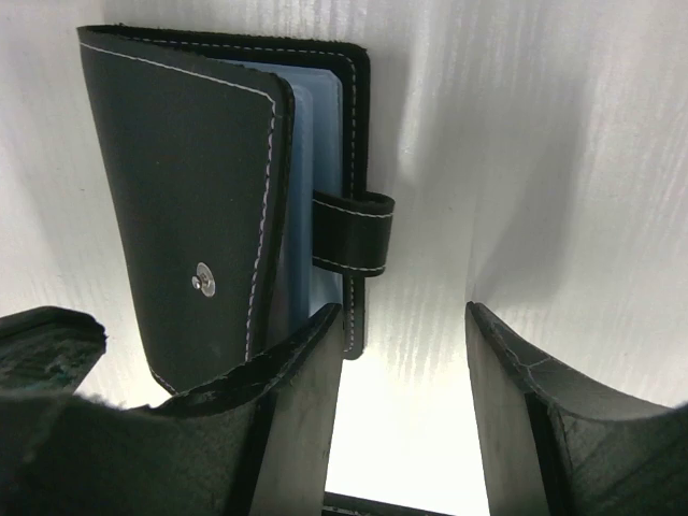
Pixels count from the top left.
How far ahead along the tool axis is the card holder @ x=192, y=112 from the TCP? Tell me briefly. 0.3 inches along the approach axis.
Side offset from my fingertips to the card holder? Tell me briefly. Approximately 1.8 inches to the left.
